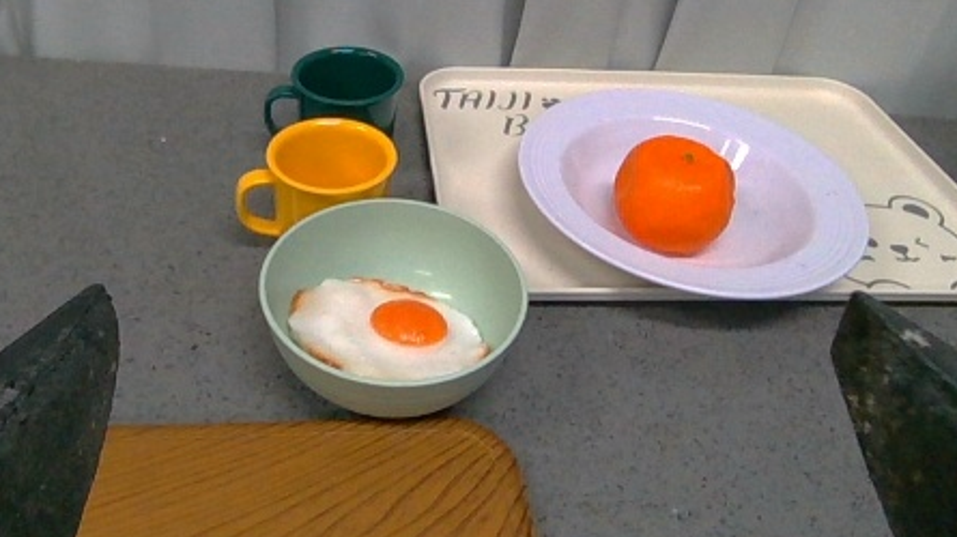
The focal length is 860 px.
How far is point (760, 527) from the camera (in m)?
0.386
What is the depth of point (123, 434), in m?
0.398
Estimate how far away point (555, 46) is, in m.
0.705
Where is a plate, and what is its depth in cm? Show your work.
Pixel: (794, 239)
Edges: (520, 144), (865, 242)
Size in pixels = √((865 − 520)² + (242 − 144)²) = 359 px
Real size ≈ 22.5 cm
Distance from the camera = focal length × real size ÷ size in pixels = 860 × 22.5 ÷ 359 = 53.9 cm
